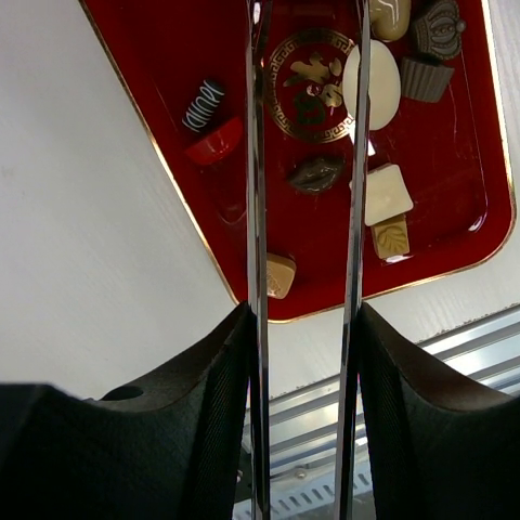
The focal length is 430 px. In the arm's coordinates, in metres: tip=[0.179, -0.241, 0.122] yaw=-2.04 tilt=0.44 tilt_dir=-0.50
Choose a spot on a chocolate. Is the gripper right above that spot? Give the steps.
Chocolate: at (315, 176)
Where the gripper would land: (302, 214)
Offset right in the image: about 0.007 m
Offset up in the image: about 0.025 m
Image right, in the arm's axes = (cos(yaw), sin(yaw)) = (cos(-2.04), sin(-2.04)) = (-0.452, -0.892)
Image up, in the arm's axes = (-sin(yaw), cos(yaw)) = (0.892, -0.452)
Move = offset right * image right + offset up * image up = 0.007 * (-0.452, -0.892) + 0.025 * (0.892, -0.452) = (0.019, -0.018) m
Target = tip + move = (0.179, -0.241) + (0.019, -0.018) = (0.198, -0.259) m
Distance to move = sqrt(0.019^2 + (-0.018)^2) = 0.026 m
Lined up (within 0.02 m)? 0.026 >= 0.02, so no
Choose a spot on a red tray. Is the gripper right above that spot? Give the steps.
Red tray: at (164, 46)
Where the gripper would land: (302, 214)
Offset right in the image: about -0.067 m
Offset up in the image: about 0.087 m
Image right, in the arm's axes = (cos(yaw), sin(yaw)) = (cos(-2.04), sin(-2.04)) = (-0.452, -0.892)
Image up, in the arm's axes = (-sin(yaw), cos(yaw)) = (0.892, -0.452)
Move = offset right * image right + offset up * image up = -0.067 * (-0.452, -0.892) + 0.087 * (0.892, -0.452) = (0.108, 0.020) m
Target = tip + move = (0.179, -0.241) + (0.108, 0.020) = (0.287, -0.221) m
Distance to move = sqrt(0.108^2 + 0.020^2) = 0.110 m
Lined up (within 0.02 m)? 0.110 >= 0.02, so no
